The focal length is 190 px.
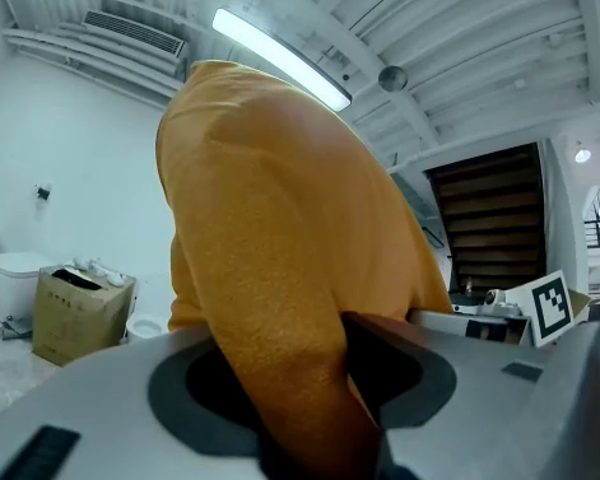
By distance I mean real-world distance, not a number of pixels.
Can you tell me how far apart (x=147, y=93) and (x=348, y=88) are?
2187 millimetres

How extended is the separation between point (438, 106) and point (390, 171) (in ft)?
2.836

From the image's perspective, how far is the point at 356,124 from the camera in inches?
71.36

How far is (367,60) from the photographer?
100.1 cm

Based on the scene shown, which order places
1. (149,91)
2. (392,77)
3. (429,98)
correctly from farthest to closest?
(149,91) > (429,98) > (392,77)

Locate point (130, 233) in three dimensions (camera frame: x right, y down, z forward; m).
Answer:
(-1.651, -0.026, 1.523)

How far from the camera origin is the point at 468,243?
213.8cm

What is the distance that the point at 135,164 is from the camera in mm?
1528

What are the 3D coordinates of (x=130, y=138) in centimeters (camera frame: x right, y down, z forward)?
(-180.9, -103.8, 147.0)

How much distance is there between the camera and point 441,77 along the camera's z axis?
100.1 centimetres

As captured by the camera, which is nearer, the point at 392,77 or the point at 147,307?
the point at 392,77

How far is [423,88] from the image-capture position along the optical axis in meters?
1.170

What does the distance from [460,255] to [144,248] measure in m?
3.927

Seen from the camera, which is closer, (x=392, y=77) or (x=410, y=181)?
(x=392, y=77)

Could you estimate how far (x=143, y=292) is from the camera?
142.9cm

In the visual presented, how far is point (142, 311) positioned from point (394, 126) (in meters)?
3.026

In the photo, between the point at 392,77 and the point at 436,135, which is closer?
the point at 392,77

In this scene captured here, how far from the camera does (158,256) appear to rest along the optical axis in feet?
5.479

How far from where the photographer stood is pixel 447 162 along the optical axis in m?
1.603

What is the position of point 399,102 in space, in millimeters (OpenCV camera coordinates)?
(810, -1093, 1220)

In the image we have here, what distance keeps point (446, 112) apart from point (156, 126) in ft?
9.824

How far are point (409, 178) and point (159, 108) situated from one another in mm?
3086

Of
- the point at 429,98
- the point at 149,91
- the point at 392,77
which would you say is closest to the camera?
the point at 392,77
